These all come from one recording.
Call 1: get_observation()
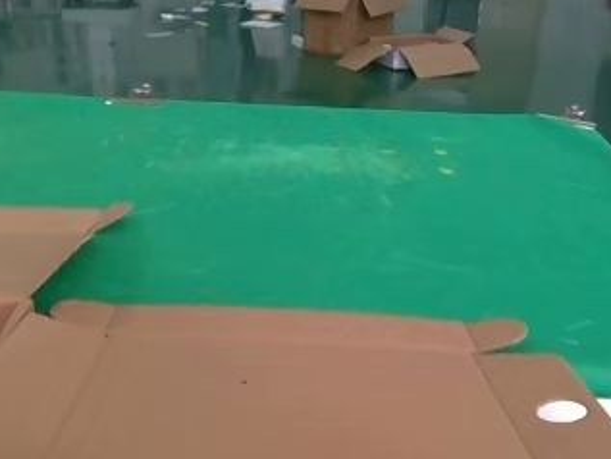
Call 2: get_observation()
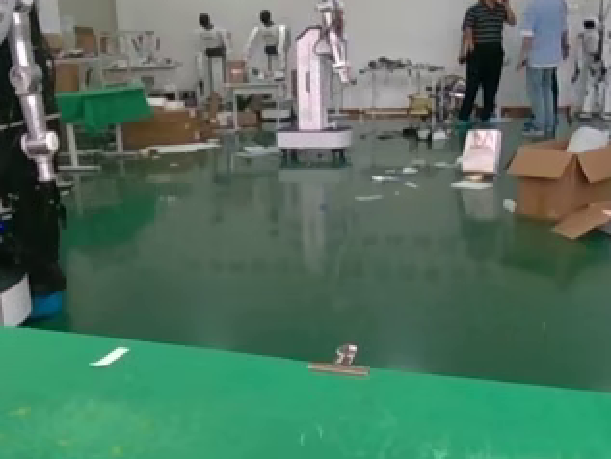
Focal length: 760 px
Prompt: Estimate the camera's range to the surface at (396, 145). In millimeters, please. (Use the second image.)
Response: 6116 millimeters

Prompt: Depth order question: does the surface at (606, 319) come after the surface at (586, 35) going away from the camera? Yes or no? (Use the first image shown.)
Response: No

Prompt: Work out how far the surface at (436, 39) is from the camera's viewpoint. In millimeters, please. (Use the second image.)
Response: 6454 millimeters

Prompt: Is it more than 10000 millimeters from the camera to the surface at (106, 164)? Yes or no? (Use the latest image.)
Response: No

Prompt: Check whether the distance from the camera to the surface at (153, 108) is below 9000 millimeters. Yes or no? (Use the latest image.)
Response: Yes

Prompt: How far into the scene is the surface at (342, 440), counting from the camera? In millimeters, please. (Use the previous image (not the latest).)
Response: 362 millimeters

